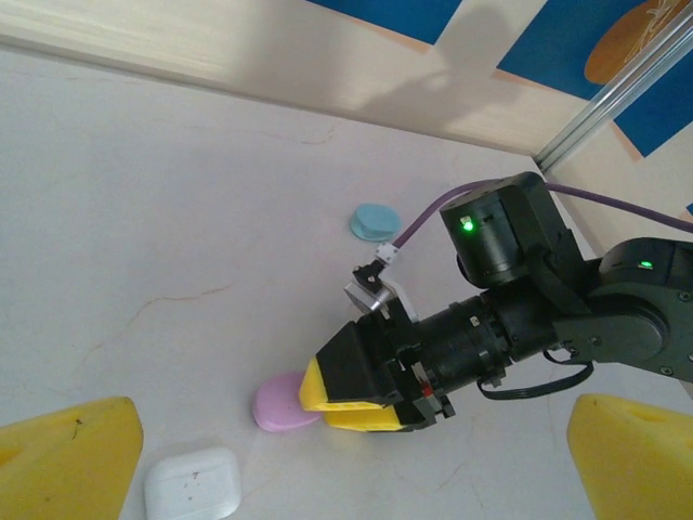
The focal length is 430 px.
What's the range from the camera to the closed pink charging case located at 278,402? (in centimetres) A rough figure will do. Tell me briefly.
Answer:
Looks like 32 cm.
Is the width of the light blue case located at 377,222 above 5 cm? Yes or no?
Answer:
yes
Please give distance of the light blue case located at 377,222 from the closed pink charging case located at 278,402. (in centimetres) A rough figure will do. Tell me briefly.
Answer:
Looks like 24 cm.
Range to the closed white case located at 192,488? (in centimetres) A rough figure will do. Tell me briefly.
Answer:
27 cm.
